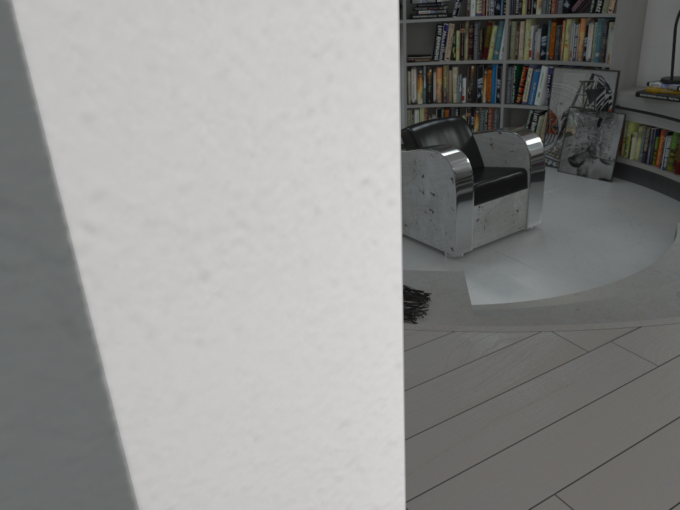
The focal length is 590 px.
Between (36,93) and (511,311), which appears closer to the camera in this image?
(36,93)

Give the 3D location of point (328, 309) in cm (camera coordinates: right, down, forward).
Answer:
(-1, 4, 31)

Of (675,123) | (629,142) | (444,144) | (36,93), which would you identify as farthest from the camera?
(629,142)

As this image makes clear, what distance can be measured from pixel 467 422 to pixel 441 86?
15.6ft

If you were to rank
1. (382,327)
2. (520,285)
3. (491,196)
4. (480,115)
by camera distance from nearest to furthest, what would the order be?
(382,327)
(520,285)
(491,196)
(480,115)

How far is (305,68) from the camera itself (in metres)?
0.26

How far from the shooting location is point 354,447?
350 millimetres

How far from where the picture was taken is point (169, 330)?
26 centimetres

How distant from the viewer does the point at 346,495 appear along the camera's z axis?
0.36 metres

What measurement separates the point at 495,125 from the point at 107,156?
5664mm

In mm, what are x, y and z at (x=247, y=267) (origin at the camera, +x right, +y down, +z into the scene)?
(-43, 14, 275)

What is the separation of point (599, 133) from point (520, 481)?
4331 mm

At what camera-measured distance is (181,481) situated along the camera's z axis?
0.29m

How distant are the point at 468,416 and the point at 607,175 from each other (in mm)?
4119

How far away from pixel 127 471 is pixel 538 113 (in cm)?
552

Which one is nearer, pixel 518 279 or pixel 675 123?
pixel 518 279

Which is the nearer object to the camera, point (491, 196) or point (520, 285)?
point (520, 285)

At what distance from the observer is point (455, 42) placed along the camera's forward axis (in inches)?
214

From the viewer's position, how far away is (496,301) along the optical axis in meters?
3.11

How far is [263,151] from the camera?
261 mm

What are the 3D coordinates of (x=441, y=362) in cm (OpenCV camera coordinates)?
(25, 31, 146)

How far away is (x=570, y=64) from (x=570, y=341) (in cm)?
409

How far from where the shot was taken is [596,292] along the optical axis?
2790mm
